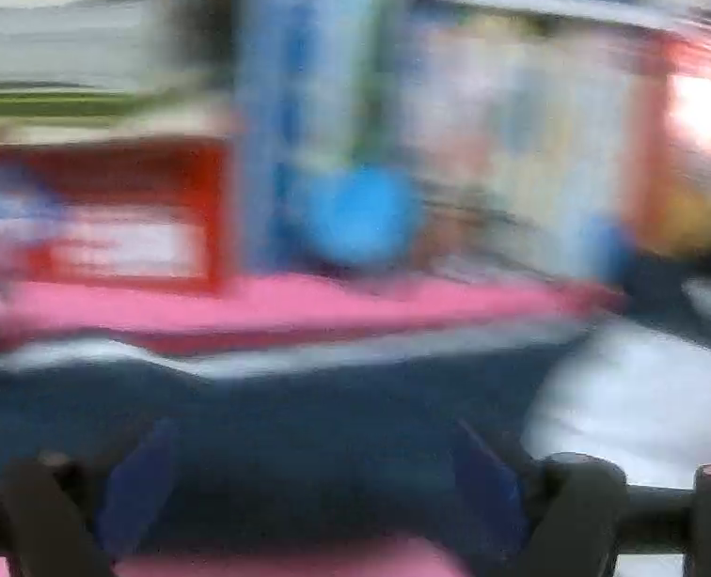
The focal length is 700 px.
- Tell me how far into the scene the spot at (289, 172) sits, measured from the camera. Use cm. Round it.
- 51 centimetres
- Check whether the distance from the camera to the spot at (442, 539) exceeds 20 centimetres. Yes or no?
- Yes
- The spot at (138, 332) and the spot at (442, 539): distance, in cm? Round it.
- 24 centimetres
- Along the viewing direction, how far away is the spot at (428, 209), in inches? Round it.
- 22 inches
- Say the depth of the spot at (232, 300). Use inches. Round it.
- 19 inches
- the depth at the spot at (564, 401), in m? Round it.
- 0.37 metres
